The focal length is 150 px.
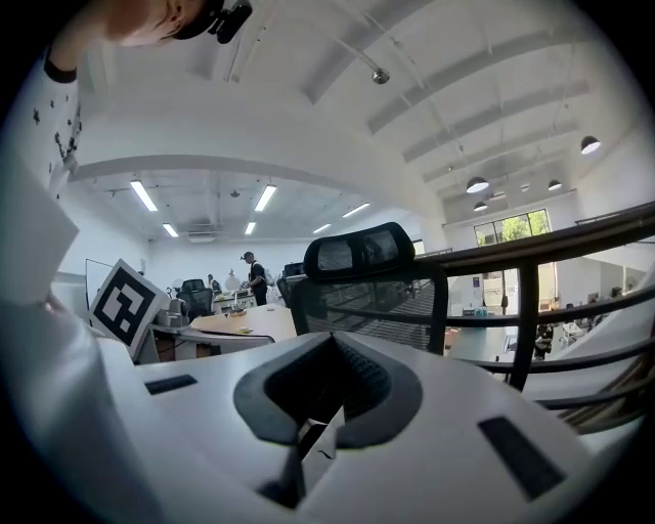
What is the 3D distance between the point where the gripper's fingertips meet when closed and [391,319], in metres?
0.419

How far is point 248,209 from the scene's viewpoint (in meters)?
4.957

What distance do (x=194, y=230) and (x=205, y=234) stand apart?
433 mm

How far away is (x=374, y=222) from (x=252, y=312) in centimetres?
531.5

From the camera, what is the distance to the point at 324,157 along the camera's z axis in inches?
75.20

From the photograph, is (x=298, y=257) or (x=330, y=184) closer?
(x=330, y=184)

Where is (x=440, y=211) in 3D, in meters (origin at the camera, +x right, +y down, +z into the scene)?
(4.248, -1.799, 5.135)

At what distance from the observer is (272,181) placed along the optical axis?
148.68 inches

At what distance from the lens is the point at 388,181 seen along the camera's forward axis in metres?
2.981

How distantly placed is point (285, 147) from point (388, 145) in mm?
2974

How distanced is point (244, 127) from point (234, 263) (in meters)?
5.522

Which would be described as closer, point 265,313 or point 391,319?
point 391,319

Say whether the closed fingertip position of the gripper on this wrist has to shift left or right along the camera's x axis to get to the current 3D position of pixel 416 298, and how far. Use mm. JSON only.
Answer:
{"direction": "right", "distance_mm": 269}

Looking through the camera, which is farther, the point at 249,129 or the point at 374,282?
the point at 249,129

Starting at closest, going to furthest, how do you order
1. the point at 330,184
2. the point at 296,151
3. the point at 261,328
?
the point at 261,328, the point at 296,151, the point at 330,184

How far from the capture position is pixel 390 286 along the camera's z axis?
0.467m

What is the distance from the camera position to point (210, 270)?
5.083 meters

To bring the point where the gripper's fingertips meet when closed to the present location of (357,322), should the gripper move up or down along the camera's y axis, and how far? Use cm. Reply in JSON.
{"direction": "down", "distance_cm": 16.2}

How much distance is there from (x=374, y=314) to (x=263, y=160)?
1703mm

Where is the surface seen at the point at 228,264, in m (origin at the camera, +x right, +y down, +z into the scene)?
(-4.074, 0.276, 5.494)

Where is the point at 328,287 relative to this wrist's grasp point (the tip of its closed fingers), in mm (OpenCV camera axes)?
(-4, 50, 428)

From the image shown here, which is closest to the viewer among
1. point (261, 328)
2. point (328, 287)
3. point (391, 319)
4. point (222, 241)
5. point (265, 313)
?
point (391, 319)

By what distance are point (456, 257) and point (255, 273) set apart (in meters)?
3.179

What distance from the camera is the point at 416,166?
3833 mm

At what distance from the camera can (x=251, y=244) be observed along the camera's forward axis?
6055 millimetres

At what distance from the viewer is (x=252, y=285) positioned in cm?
285.2

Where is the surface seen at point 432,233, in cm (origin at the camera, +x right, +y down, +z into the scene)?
(356.2, -83.8, 483.9)
